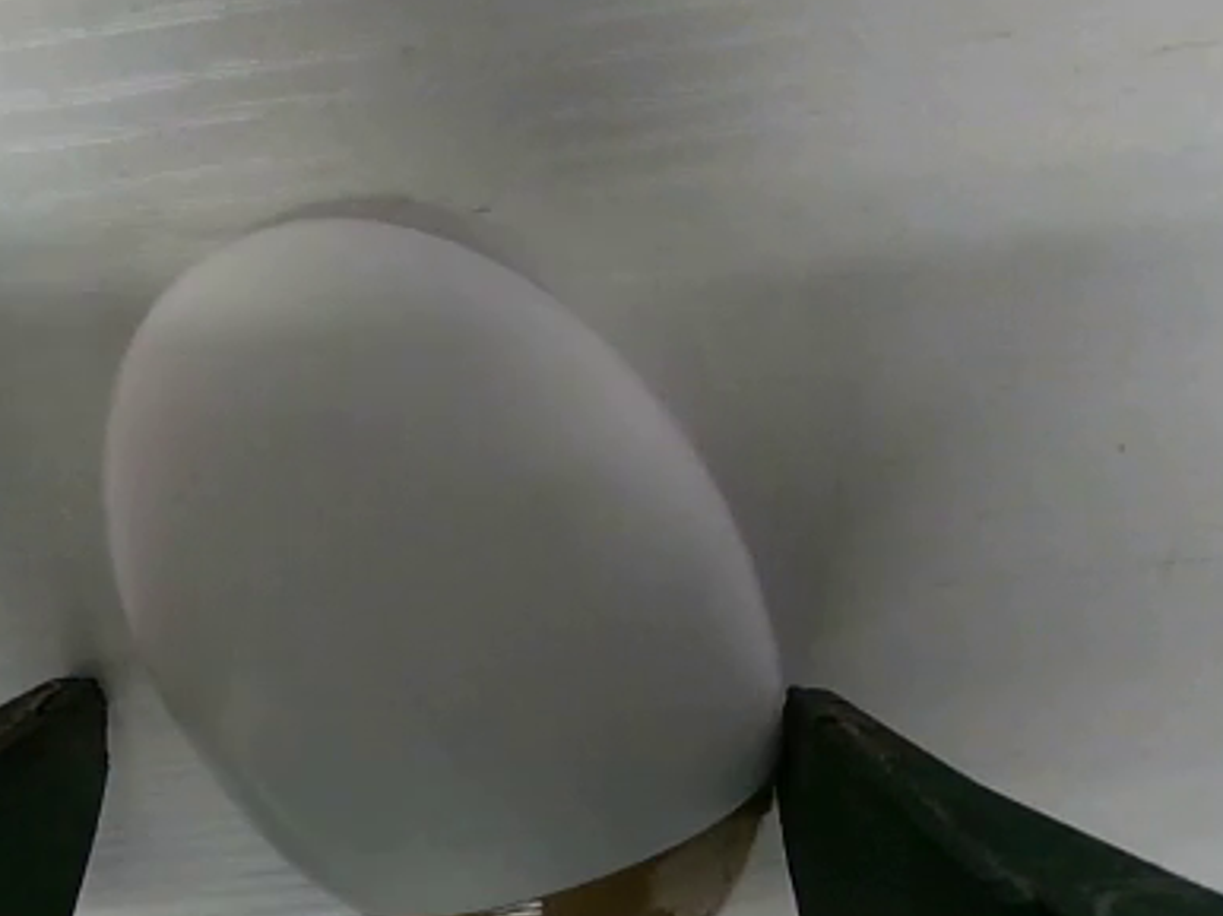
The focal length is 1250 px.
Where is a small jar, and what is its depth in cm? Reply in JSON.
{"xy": [441, 603], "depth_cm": 13.1}
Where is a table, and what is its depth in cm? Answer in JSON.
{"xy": [1075, 179], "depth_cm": 11.7}
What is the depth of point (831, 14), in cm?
10.6
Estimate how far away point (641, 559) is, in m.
0.130
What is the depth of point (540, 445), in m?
0.123
